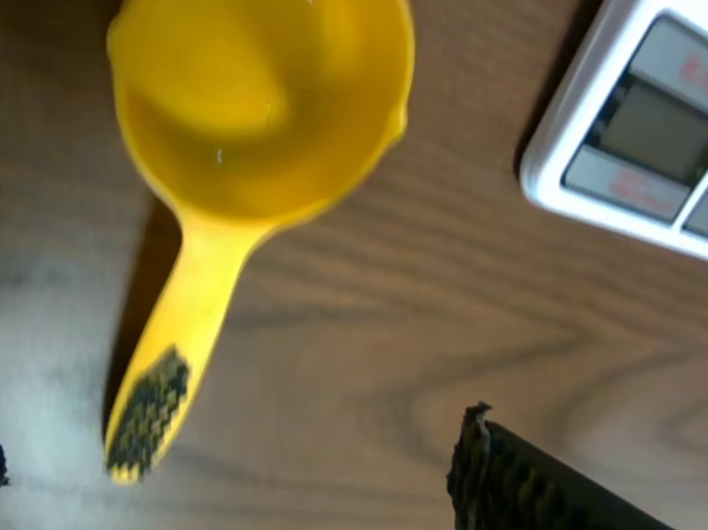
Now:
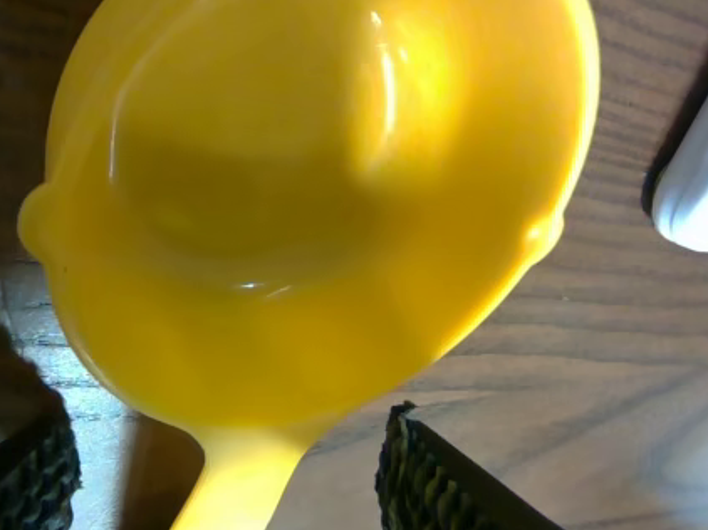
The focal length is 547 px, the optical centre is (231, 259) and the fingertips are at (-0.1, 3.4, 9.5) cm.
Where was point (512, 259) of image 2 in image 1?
[383, 130]
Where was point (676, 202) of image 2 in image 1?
[532, 167]
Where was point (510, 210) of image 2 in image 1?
[383, 100]
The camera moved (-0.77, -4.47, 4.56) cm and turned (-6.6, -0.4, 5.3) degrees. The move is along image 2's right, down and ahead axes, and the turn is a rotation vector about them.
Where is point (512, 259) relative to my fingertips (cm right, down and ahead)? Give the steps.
Same point in image 1: (383, 130)
Lens distortion: small
Without the rotation = (383, 130) rotated by (6.6, 0.4, -5.3) degrees = (377, 47)
Parallax in y = 47 − 259 = -212 px
Pixels from centre = 47 − 259 = -212 px
Depth = (focal length × move down − pixels from centre × move ahead) ÷ parallax = (547 × (-4.47) − (-212) × 4.56) ÷ (-212) = (-2445.09 − (-966.72)) ÷ (-212) = -1478.37 ÷ (-212) = 7.0 cm
Right of the camera = (x − centre x) × depth ÷ focal length = (512 − 231) × 7.0 ÷ 547 = 3.6 cm
Down from the camera = (y − centre y) × depth ÷ focal length = (259 − 259) × 7.0 ÷ 547 = 0.0 cm
Offset = (right, down, depth) − fingertips = (3.6, 0.0, 7.0) − (-0.1, 3.4, 9.5) = (3.7, -3.4, -2.5) cm
Would closing now pinch that exact spot? no
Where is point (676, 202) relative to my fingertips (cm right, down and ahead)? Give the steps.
Same point in image 1: (532, 167)
Lens distortion: small
Without the rotation = (532, 167) rotated by (6.6, 0.4, -5.3) degrees = (533, 71)
Parallax in x = 533 − 676 = -143 px
Pixels from centre = 533 − 231 = 302 px
Depth = (focal length × move right − pixels from centre × move ahead) ÷ parallax = (547 × (-0.77) − 302 × 4.56) ÷ (-143) = (-421.19 − 1377.12) ÷ (-143) = -1798.31 ÷ (-143) = 12.6 cm
Right of the camera ≈ 10.4 cm
Down from the camera ≈ -1.3 cm
Offset = (right, down, depth) − fingertips = (10.4, -1.3, 12.6) − (-0.1, 3.4, 9.5) = (10.5, -4.7, 3.1) cm
Would closing now pinch that exact spot? no
